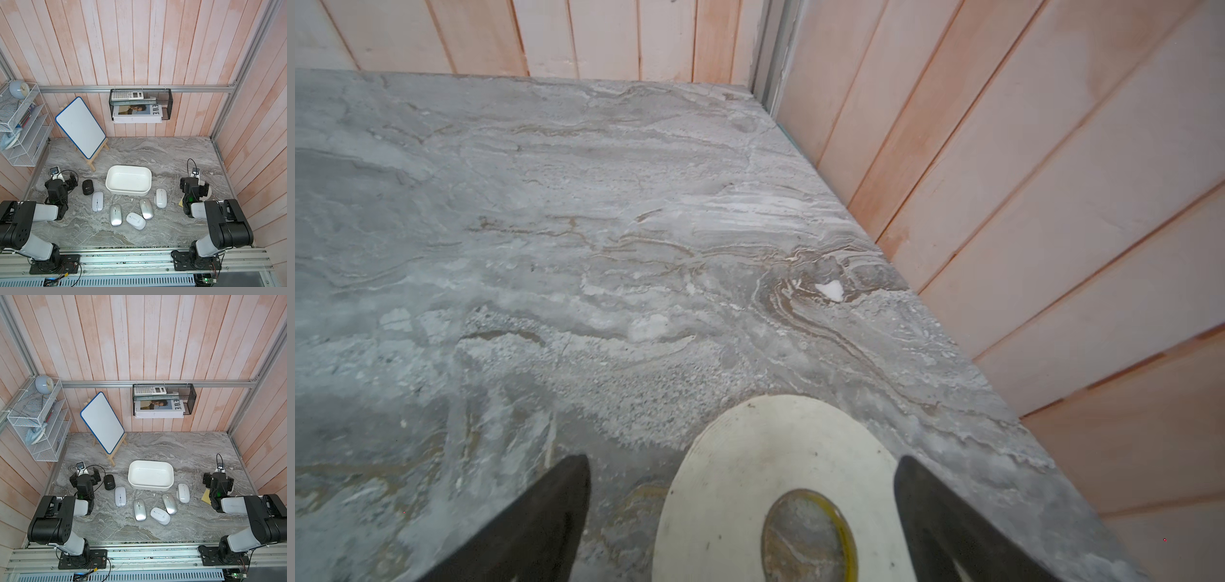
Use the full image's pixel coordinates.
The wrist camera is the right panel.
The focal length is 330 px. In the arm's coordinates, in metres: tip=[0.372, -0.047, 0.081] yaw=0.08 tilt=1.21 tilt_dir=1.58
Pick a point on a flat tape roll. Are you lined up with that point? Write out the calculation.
Flat tape roll: at (747, 453)
Spot straight below the gripper: (720, 512)
Offset right in the picture: about 0.012 m
Offset up in the picture: about 0.022 m
Picture right, in the arm's axes = (cos(yaw), sin(yaw)) = (cos(0.08), sin(0.08)) = (0.997, 0.080)
Picture up, in the arm's axes = (-sin(yaw), cos(yaw)) = (-0.080, 0.997)
Move = offset right * picture right + offset up * picture up = 0.012 * (0.997, 0.080) + 0.022 * (-0.080, 0.997) = (0.010, 0.023) m
New position = tip + move = (0.372, -0.047) + (0.010, 0.023) = (0.382, -0.024) m
Length of the move = sqrt(0.010^2 + 0.023^2) = 0.025 m
Lined up (within 0.02 m)? 0.025 >= 0.02, so no
